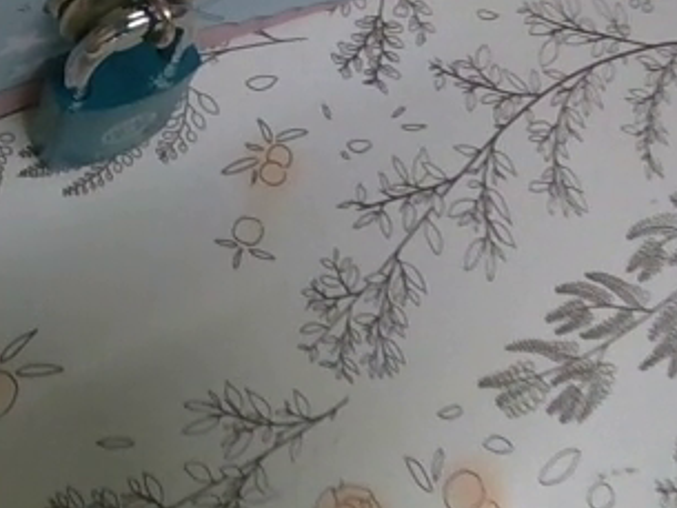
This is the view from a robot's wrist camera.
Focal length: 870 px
Prompt: Camera-to-floral table at pixel (615, 191) range? Tell me briefly.
Response: Somewhere near 0.201 metres.

Prompt: Camera-to-spot at (451, 486) range? Tell me briefly.
Response: Somewhere near 0.168 metres.

Prompt: Camera-to-padlock at pixel (123, 89) range? Tell me briefly.
Response: Somewhere near 0.129 metres.

Prompt: Camera-to-spot at (436, 251) range? Tell me briefly.
Response: Somewhere near 0.178 metres.

Prompt: Camera-to-spot at (61, 178) range? Tell me briefly.
Response: Somewhere near 0.150 metres.

